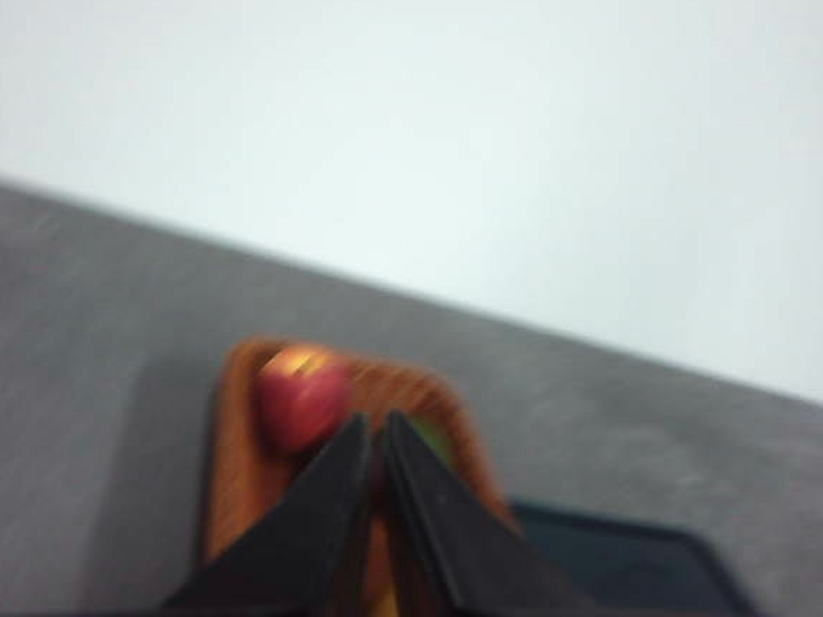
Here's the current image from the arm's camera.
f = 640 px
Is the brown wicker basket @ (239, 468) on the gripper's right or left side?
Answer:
I'd say left.
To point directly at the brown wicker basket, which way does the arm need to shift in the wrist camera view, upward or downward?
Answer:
I'd say down.
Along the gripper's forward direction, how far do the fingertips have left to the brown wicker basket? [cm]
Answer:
21.9 centimetres from the fingertips.
